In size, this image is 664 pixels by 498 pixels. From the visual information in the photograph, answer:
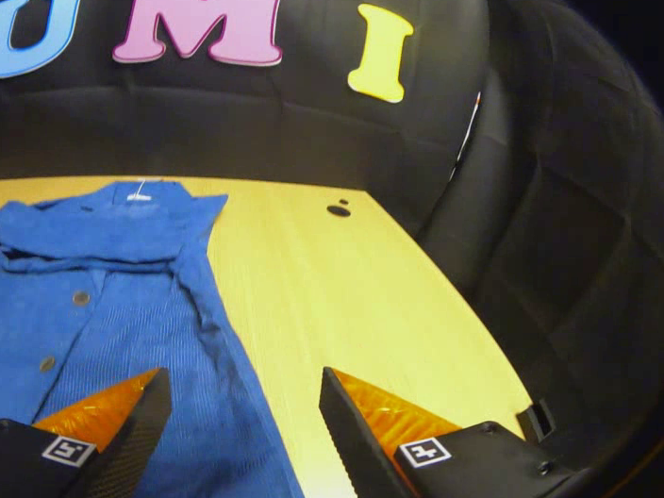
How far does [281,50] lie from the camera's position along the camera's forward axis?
1.616 feet

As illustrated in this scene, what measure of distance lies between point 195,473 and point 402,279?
0.423 meters

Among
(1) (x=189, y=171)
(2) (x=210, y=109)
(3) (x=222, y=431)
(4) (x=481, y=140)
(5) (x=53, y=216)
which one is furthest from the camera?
(4) (x=481, y=140)

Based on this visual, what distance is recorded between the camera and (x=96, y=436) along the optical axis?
0.056 m

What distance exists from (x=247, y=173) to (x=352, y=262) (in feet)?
1.210

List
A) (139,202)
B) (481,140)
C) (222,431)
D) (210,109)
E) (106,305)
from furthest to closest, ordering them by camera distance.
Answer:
(481,140)
(210,109)
(139,202)
(106,305)
(222,431)

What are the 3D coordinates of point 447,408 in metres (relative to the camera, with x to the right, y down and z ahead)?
(0.152, 0.201, 0.289)

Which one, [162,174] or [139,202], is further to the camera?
[162,174]

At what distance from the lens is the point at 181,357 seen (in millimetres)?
242

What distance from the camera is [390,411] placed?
4.06 inches

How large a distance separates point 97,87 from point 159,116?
16.7cm

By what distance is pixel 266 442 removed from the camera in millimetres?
188

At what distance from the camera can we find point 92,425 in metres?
0.061

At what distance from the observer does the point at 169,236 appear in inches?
14.72

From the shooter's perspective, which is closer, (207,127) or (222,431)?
(222,431)

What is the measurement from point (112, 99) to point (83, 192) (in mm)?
243

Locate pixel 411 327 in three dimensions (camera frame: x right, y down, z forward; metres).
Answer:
(0.116, 0.119, 0.396)

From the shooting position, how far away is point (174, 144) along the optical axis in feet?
1.839

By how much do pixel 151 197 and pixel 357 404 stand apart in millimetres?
538

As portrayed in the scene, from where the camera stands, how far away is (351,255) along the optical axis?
515mm

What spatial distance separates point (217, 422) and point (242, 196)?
0.508m

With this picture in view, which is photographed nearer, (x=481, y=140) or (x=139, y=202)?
(x=139, y=202)

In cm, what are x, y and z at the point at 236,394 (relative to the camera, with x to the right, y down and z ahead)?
(-7.3, 14.2, 22.0)
